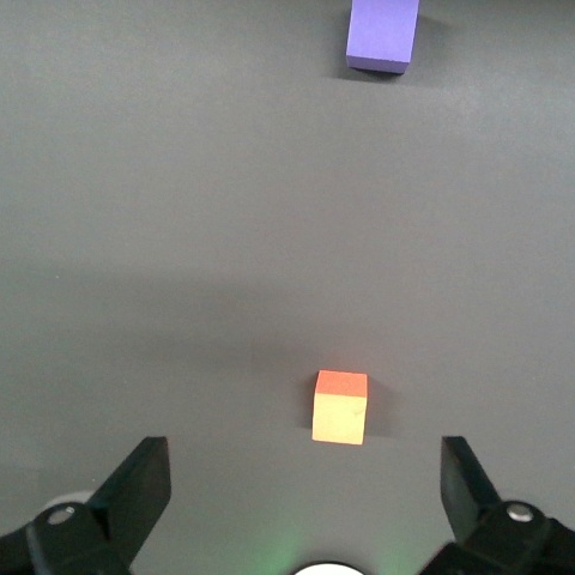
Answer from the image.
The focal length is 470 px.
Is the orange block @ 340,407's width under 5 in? Yes.
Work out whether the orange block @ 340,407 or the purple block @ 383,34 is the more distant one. The orange block.
